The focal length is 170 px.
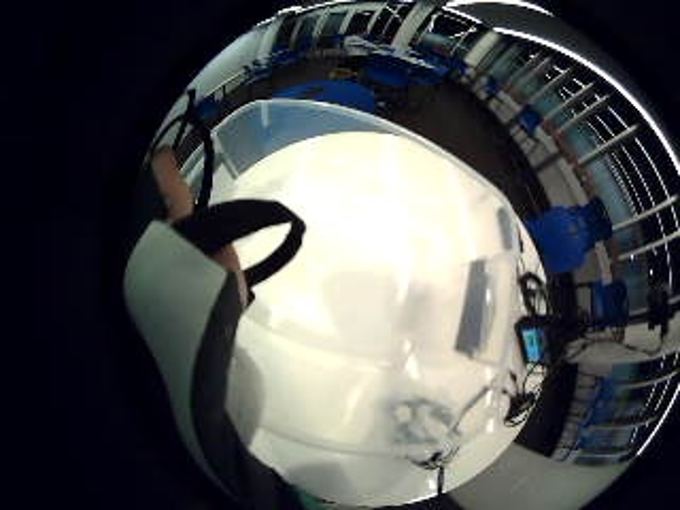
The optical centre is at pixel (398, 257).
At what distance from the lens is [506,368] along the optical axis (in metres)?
0.136

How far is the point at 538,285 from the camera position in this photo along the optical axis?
18.75 inches
